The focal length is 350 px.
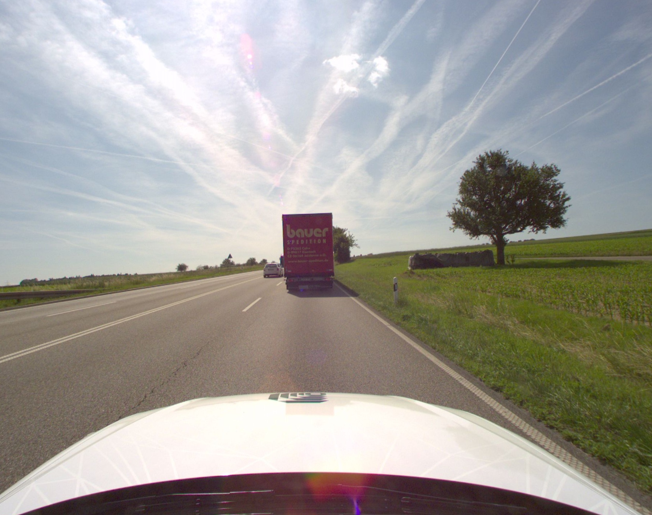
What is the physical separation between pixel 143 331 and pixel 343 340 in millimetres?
4605

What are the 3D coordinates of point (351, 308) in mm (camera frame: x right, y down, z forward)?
(752, 1598, 11124)

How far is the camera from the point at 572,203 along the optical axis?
1424 inches

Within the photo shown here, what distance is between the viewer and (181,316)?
9.80m

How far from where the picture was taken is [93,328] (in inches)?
321

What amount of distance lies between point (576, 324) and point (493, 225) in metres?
29.0

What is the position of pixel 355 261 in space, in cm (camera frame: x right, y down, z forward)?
(603, 87, 7875)

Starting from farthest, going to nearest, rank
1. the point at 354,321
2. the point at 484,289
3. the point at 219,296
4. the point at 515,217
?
the point at 515,217
the point at 484,289
the point at 219,296
the point at 354,321

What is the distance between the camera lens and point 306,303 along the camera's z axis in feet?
41.3

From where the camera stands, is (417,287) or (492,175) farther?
(492,175)

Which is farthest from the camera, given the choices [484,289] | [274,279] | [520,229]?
[520,229]

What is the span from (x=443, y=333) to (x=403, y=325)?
1.29m

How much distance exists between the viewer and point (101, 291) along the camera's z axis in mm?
19186

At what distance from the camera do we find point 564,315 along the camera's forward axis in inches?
383

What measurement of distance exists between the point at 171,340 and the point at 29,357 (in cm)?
229

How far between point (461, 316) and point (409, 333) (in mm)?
2684

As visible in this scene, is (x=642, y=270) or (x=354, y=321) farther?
(x=642, y=270)

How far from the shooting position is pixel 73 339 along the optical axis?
6.93 m

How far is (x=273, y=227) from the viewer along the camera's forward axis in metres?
17.3

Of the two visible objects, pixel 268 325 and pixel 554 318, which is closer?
pixel 268 325

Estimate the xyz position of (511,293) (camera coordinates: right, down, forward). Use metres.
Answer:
(7.32, 1.43, 14.84)

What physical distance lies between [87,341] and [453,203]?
36.7m

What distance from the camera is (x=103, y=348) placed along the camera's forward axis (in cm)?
612
